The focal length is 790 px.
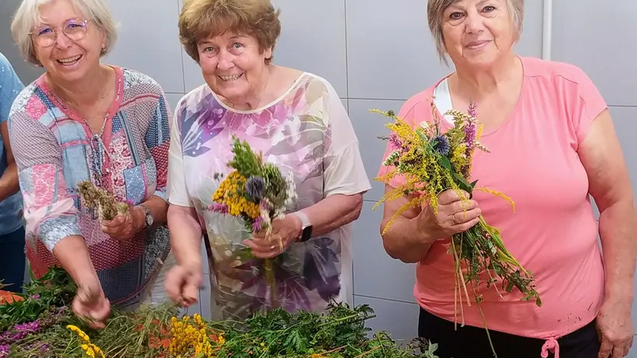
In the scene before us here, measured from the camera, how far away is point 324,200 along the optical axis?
2.40 metres

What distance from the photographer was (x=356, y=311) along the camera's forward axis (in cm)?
208

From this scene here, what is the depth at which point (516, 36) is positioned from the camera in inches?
86.6

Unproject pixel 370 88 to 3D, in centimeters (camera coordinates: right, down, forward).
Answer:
(22, -37, 329)

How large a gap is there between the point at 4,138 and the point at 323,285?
1.40 metres

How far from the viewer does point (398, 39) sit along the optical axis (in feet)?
10.4

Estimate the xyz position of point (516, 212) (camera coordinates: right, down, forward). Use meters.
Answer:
(0.54, 0.09, 2.11)

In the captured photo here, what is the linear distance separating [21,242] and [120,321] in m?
1.18

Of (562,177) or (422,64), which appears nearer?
(562,177)

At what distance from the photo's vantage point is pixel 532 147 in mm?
2104

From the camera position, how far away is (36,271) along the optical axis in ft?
9.34

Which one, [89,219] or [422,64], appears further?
[422,64]

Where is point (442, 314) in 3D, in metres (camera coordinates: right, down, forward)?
(0.36, 0.39, 2.24)

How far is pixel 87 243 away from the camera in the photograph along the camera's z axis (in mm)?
2697

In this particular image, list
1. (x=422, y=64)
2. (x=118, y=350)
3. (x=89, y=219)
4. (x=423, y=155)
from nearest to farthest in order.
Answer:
(x=423, y=155) < (x=118, y=350) < (x=89, y=219) < (x=422, y=64)

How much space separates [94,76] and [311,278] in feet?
3.25

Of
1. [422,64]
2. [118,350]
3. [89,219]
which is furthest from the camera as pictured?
[422,64]

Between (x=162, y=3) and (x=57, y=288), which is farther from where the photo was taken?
(x=162, y=3)

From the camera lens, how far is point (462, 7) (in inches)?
83.7

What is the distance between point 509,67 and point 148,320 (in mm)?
1248

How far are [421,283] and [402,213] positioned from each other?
11.4 inches

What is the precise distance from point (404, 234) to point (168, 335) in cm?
72

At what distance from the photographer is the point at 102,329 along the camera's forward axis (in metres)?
2.28
